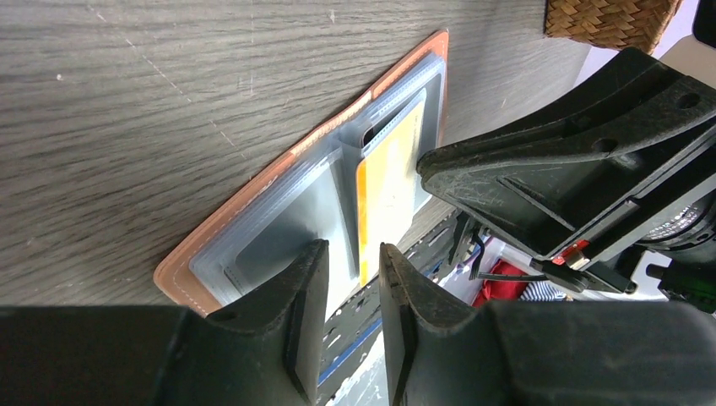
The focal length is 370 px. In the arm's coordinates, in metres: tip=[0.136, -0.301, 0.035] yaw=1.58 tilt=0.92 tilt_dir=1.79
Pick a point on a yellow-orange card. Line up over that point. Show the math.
Yellow-orange card: pixel (386, 173)
Going straight down, the gripper lands at: (319, 230)
Gap right in the picture ≈ 0.040 m
Gap up in the picture ≈ 0.011 m
Picture right, in the arm's axes = (cos(yaw), sin(yaw)) = (cos(1.58), sin(1.58)) = (-0.009, 1.000)
Picture up, in the arm's axes = (-sin(yaw), cos(yaw)) = (-1.000, -0.009)
Move = gap right × picture right + gap up × picture up = 0.040 × (-0.009, 1.000) + 0.011 × (-1.000, -0.009) = (-0.011, 0.040) m
New position = tip + move = (0.136, -0.301) + (-0.011, 0.040) = (0.125, -0.261) m
Length of the move = √((-0.011)² + 0.040²) = 0.041 m
Lined up to begin with (within 0.02 m)? 0.041 ≥ 0.02, so no
